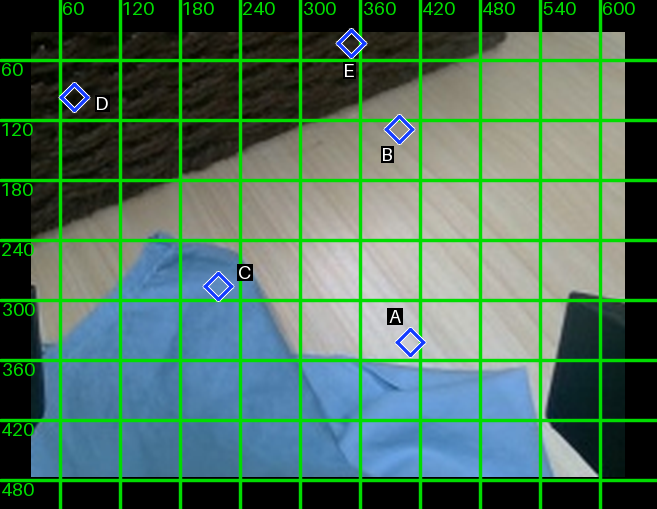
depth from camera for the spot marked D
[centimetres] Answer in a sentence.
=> The camera is 20 cm from the spot marked D.
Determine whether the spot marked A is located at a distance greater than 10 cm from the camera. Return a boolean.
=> true
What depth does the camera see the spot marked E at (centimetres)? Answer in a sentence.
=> It's 26 cm away.
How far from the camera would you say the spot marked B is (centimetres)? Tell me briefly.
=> 29 cm or so.
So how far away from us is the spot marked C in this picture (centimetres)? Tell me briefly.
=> Close to 19 cm.
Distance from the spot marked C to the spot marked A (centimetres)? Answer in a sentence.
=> It's about 8 cm.
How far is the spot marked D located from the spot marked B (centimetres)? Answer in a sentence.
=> It's about 16 cm.
